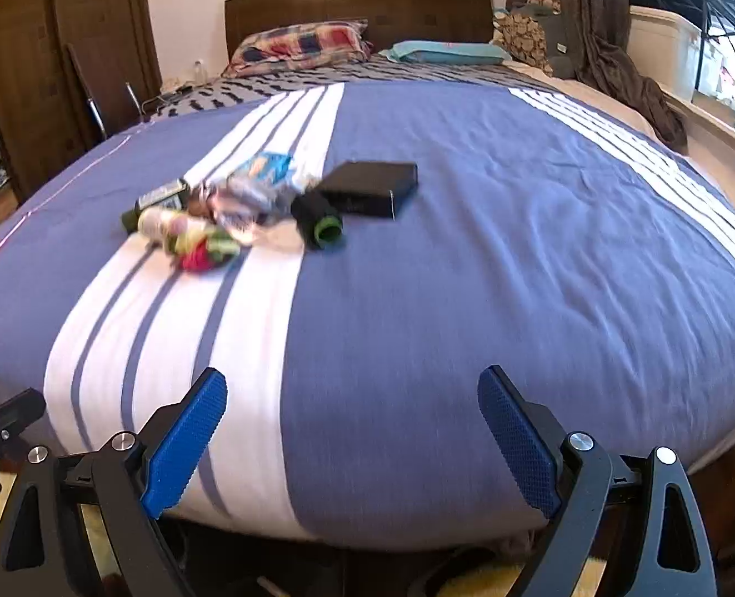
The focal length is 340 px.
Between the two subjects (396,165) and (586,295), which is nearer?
(586,295)

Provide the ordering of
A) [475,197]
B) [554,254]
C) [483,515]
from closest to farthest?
[483,515]
[554,254]
[475,197]

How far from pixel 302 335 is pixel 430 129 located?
387 mm

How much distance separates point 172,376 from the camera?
166 millimetres

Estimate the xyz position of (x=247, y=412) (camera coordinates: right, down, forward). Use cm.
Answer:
(-5.9, 5.8, 15.7)

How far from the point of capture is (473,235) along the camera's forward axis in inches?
8.95

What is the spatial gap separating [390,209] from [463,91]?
62.5cm

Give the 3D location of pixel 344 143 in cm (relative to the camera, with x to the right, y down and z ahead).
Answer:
(-2.7, -19.5, 40.1)

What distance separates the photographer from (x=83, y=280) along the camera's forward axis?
236mm

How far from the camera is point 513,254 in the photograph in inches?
8.33

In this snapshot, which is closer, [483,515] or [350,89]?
[483,515]

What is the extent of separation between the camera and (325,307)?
0.627 feet

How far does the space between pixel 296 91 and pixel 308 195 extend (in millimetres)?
738

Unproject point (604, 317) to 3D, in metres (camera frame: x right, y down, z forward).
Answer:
(0.147, 0.013, 0.175)

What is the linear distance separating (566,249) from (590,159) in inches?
11.29

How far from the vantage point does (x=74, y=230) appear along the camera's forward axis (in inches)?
12.48

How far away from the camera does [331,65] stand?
1228 mm

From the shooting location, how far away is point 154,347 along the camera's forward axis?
17.8 centimetres

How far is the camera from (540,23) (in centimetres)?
101.5

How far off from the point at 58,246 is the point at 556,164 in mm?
637

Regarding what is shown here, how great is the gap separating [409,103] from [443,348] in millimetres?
562

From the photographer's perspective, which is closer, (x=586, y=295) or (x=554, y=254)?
(x=586, y=295)

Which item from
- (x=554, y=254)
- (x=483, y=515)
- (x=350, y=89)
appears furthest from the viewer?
(x=350, y=89)
